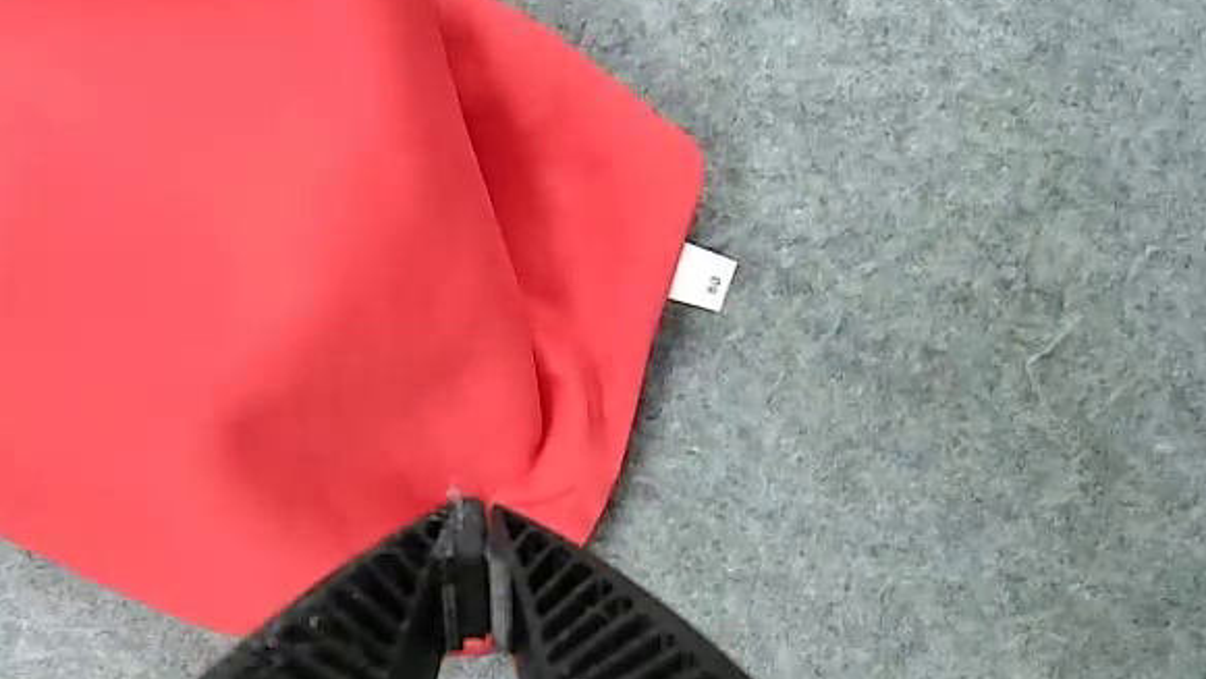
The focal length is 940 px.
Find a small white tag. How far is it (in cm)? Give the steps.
Pixel: (706, 273)
Endpoints: (675, 270), (729, 288)
Apparent size = √((729 - 675)² + (288 - 270)²) = 57 px
Physical size ≈ 1.5 cm
Depth = focal length · physical size / apparent size = 940 · 1.5 / 57 = 24.7 cm
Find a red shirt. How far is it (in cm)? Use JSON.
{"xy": [196, 239], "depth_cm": 18.6}
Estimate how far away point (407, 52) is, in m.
0.195
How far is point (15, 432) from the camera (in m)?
0.183
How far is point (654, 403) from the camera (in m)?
0.276
